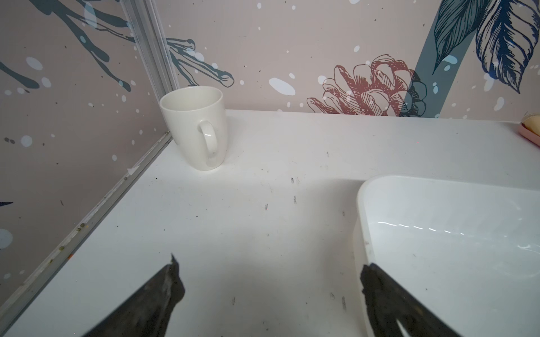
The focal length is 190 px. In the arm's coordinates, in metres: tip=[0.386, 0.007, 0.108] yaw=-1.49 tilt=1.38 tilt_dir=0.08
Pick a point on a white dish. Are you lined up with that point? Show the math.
White dish: at (452, 235)
Where the gripper would land if it went straight down: (269, 331)
Gap right in the picture ≈ 0.205 m
Gap up in the picture ≈ 0.076 m
Picture right, in the arm's axes = (cos(yaw), sin(yaw)) = (cos(-1.49), sin(-1.49)) = (0.081, -0.997)
Picture up, in the arm's axes = (-sin(yaw), cos(yaw)) = (0.997, 0.081)
Move = gap right * picture right + gap up * picture up = 0.205 * (0.081, -0.997) + 0.076 * (0.997, 0.081) = (0.092, -0.198) m
New position = tip + move = (0.386, 0.007) + (0.092, -0.198) = (0.478, -0.191) m
Length of the move = sqrt(0.092^2 + (-0.198)^2) = 0.218 m
Lined up (within 0.02 m)? 0.218 >= 0.02, so no
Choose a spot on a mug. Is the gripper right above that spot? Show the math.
Mug: at (195, 139)
Where the gripper would land if it went straight down: (269, 331)
Gap right in the picture ≈ -0.095 m
Gap up in the picture ≈ 0.171 m
Picture right, in the arm's axes = (cos(yaw), sin(yaw)) = (cos(-1.49), sin(-1.49)) = (0.081, -0.997)
Picture up, in the arm's axes = (-sin(yaw), cos(yaw)) = (0.997, 0.081)
Move = gap right * picture right + gap up * picture up = -0.095 * (0.081, -0.997) + 0.171 * (0.997, 0.081) = (0.163, 0.109) m
New position = tip + move = (0.386, 0.007) + (0.163, 0.109) = (0.549, 0.116) m
Length of the move = sqrt(0.163^2 + 0.109^2) = 0.196 m
Lined up (within 0.02 m)? 0.196 >= 0.02, so no
